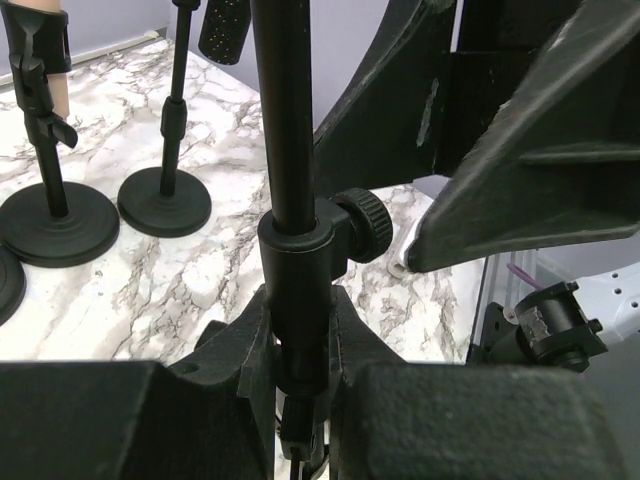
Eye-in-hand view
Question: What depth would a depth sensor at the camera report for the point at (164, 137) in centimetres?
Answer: About 41.0 cm.

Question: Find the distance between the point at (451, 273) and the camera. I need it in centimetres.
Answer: About 60.9 cm.

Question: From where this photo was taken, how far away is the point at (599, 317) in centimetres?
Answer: About 39.2 cm.

